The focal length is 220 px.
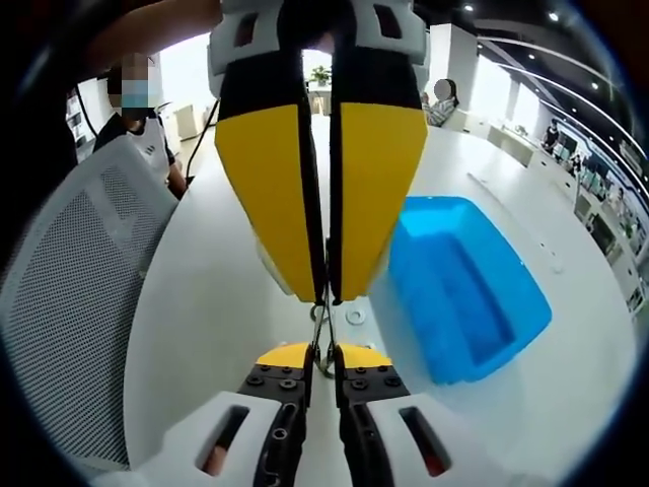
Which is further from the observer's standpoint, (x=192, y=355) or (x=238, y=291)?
(x=238, y=291)

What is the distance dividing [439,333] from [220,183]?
14.02 inches

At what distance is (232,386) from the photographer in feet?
0.394

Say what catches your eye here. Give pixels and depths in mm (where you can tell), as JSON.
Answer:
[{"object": "person", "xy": [137, 112]}, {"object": "container", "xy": [462, 283], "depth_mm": 185}]

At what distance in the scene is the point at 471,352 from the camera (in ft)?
0.439

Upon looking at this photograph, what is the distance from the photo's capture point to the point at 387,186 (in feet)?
0.141

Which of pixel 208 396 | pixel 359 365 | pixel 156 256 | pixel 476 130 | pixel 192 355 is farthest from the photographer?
pixel 476 130

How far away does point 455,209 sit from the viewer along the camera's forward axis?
210 millimetres

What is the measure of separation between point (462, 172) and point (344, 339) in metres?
0.442

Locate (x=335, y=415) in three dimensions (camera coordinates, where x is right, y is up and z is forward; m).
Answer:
(0.006, -0.111, 0.111)

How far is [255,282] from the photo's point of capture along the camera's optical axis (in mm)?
185

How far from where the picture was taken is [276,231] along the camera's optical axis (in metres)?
0.045

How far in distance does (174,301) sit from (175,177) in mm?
821

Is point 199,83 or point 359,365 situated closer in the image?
point 359,365

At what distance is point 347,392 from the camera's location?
0.065m

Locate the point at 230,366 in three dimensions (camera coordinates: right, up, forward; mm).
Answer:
(-70, -88, 130)

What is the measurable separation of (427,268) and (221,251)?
196mm

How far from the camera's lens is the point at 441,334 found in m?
0.115
